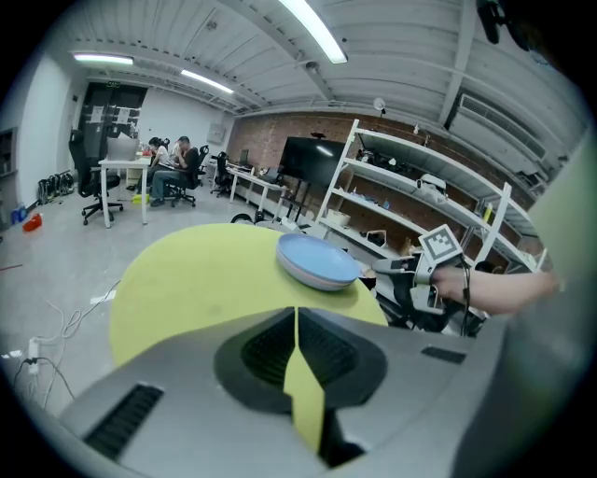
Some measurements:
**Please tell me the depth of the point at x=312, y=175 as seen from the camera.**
2093 millimeters.

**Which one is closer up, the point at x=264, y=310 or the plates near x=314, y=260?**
The point at x=264, y=310.

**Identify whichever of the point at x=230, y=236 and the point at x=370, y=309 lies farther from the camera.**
The point at x=230, y=236.

